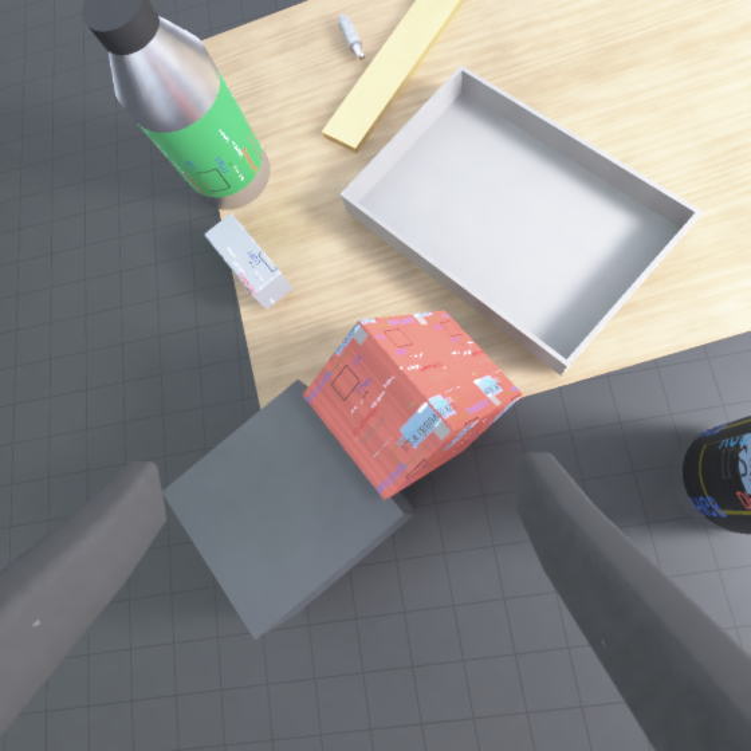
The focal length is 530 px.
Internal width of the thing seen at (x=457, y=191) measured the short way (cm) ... 11
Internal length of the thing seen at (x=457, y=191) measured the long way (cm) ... 16
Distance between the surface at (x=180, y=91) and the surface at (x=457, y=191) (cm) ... 16
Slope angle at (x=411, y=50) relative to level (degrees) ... 0
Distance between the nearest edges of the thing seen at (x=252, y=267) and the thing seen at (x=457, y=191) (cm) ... 6
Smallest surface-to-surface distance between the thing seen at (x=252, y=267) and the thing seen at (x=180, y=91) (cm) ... 2
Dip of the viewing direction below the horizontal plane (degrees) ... 73
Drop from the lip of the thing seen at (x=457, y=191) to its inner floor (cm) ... 2
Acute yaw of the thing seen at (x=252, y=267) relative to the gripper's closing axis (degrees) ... 53
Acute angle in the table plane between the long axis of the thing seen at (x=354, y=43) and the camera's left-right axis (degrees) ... 69
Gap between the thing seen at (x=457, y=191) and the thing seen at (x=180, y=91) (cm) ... 6
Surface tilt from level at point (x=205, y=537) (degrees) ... 0
